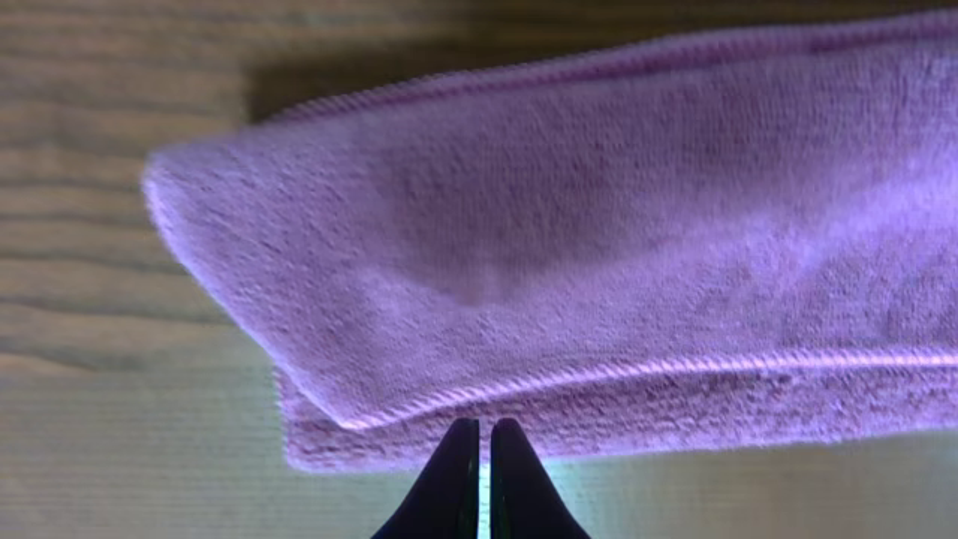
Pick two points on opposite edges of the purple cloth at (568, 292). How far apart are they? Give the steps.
Actual span ≈ 10.0 cm
Edges: (548, 62), (583, 454)
Apparent span = √((583 - 548)² + (454 - 62)²) = 394 px
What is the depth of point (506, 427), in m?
0.09
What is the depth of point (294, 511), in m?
0.17
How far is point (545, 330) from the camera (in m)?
0.12
